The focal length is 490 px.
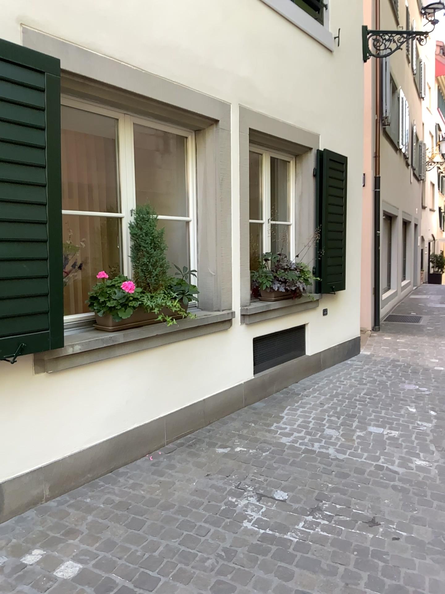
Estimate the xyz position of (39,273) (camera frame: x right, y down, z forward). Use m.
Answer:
(-0.94, -0.11, 2.52)

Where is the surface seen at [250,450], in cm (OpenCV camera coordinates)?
(19, 108, 346)

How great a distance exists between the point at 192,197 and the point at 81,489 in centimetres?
229

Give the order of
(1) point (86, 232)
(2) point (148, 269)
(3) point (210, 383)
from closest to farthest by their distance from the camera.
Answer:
1. (2) point (148, 269)
2. (3) point (210, 383)
3. (1) point (86, 232)

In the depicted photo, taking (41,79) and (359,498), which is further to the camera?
(359,498)

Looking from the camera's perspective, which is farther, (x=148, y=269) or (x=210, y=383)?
(x=210, y=383)

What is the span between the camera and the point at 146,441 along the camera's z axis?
341 cm

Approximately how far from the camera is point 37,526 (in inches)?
98.5

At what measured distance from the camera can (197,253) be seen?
4047mm

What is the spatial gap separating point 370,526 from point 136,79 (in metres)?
2.98

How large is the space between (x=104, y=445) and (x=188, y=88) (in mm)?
2534

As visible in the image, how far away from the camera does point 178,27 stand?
345 cm

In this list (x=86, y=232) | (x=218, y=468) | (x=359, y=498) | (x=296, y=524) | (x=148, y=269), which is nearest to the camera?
(x=296, y=524)

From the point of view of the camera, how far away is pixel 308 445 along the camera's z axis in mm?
3566

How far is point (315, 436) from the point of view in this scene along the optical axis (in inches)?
147

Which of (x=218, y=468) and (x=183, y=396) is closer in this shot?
(x=218, y=468)

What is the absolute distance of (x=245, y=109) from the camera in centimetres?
421

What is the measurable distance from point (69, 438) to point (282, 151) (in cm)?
344

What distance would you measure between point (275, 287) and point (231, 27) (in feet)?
7.37

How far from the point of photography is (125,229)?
344cm

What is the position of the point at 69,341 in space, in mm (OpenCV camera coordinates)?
(-896, 267, 2883)

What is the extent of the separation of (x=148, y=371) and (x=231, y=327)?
1.02 meters

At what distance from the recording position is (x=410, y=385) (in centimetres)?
493
